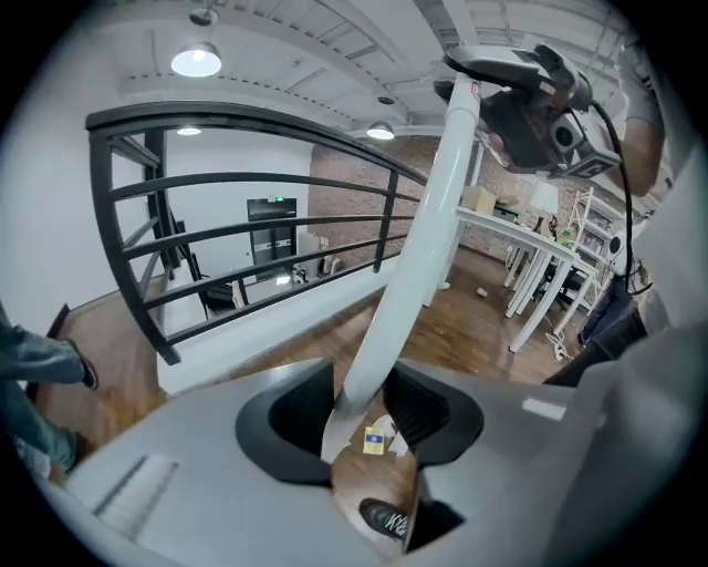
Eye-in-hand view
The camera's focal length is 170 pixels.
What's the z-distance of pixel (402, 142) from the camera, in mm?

About 3426 millimeters from the camera.

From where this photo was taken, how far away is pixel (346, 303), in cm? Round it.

Maybe 112 centimeters.

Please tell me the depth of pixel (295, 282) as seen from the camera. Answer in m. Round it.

6.07 meters or so.

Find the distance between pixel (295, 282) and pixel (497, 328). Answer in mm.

I'd say 6038 millimeters.

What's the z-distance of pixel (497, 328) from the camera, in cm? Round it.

It's roughly 108 centimeters from the lens.

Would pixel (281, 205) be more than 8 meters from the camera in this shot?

No

